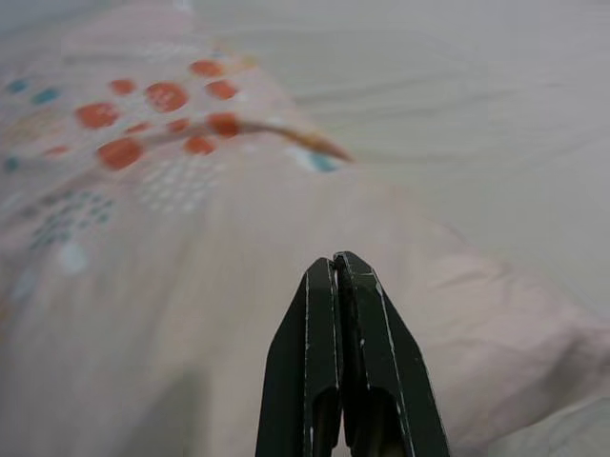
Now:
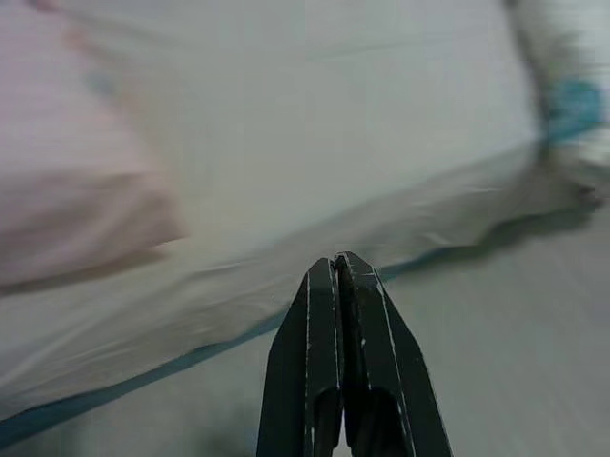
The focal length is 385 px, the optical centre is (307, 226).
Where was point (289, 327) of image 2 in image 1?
on the gripper
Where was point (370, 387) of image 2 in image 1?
on the gripper
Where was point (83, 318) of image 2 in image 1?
out of view
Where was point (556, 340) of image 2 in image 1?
out of view
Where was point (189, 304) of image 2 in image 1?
out of view
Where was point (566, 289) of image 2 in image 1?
out of view
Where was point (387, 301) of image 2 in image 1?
on the gripper
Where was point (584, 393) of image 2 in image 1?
out of view
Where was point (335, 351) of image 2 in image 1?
on the gripper
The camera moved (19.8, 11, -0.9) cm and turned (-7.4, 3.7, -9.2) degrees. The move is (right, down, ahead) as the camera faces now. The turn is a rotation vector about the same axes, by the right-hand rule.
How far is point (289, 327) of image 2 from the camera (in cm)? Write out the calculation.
Same point in image 1: it moves with the camera, so can't triangulate
Depth by eye ≈ 7.8 cm
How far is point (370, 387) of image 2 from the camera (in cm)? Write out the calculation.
Same point in image 1: it moves with the camera, so can't triangulate
Depth by eye ≈ 6.5 cm
